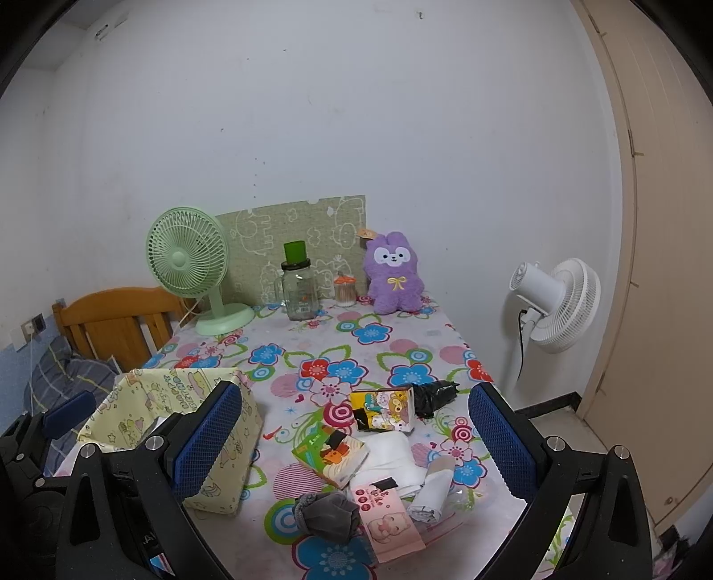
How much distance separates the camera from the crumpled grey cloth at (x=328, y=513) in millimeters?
~181mm

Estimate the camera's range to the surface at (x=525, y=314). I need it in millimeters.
~673mm

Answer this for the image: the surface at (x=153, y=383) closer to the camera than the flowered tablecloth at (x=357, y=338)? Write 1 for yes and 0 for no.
1

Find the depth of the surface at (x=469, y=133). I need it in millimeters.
~622mm

